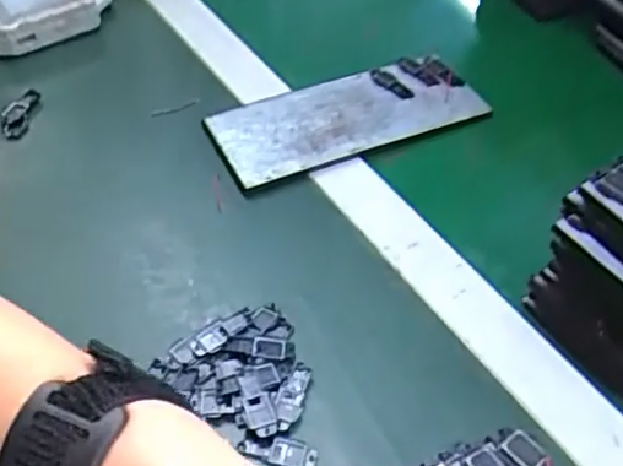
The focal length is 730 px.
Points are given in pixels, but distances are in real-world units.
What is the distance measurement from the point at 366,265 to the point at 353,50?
395mm

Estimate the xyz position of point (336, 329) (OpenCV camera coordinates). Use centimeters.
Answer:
(1.4, 5.4, 41.4)

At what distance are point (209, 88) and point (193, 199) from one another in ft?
0.375

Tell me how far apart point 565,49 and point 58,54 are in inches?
16.21

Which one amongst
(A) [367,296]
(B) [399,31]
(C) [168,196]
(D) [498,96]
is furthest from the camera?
(B) [399,31]

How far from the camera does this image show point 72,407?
208 mm

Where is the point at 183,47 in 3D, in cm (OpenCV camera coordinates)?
(-10.4, -15.1, 59.3)

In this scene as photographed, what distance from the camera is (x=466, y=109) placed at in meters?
0.537

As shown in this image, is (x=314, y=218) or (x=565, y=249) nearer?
(x=565, y=249)

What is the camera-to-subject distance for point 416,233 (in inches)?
18.42

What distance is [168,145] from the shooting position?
50.8 centimetres

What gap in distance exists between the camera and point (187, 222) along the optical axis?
1.517 feet

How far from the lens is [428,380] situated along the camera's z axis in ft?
1.308

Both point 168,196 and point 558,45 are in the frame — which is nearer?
point 168,196

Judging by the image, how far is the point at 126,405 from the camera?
208 mm

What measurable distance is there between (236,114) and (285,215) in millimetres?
96

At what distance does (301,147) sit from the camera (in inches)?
19.91

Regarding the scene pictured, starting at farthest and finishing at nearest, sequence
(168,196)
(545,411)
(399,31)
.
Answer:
(399,31) → (168,196) → (545,411)

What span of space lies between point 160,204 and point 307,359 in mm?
153

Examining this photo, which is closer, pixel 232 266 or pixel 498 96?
pixel 232 266

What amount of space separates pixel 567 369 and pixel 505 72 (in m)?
0.294

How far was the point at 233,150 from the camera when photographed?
0.497 m

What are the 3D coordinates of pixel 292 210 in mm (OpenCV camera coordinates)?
(-12, -15, 475)
